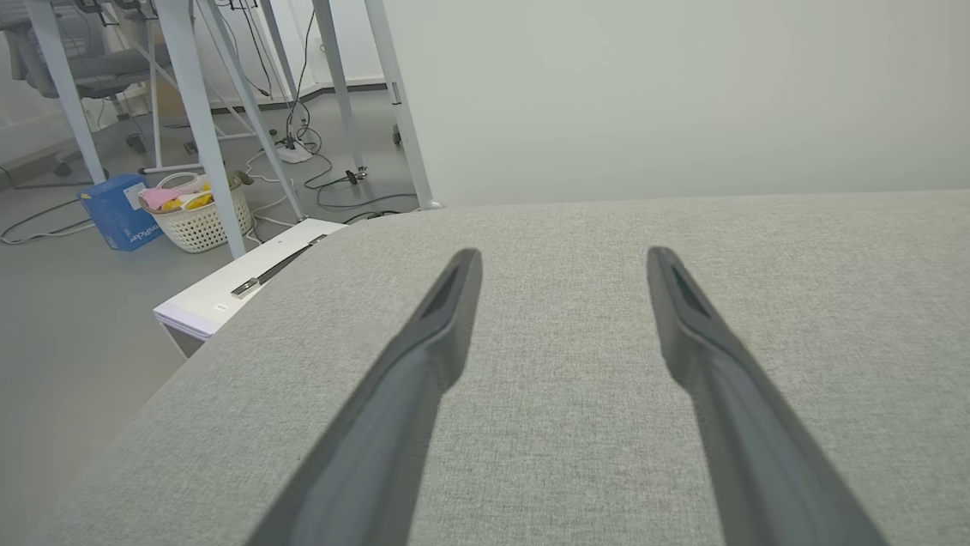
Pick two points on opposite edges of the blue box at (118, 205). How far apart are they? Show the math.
True span ≈ 22.7 cm
Edges: (108, 180), (137, 247)
Apparent span = sqrt((137 - 108)^2 + (247 - 180)^2) = 73 px
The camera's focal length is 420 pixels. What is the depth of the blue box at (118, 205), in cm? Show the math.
Distance = focal length * true span / apparent span = 420 * 22.7 / 73 = 130.6 cm
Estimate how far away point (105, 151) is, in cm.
204.9
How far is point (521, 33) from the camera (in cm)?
59.8
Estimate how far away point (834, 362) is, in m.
0.241
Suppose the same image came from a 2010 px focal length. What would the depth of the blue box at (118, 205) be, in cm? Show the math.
Distance = focal length * true span / apparent span = 2010 * 22.7 / 73 = 625.0 cm
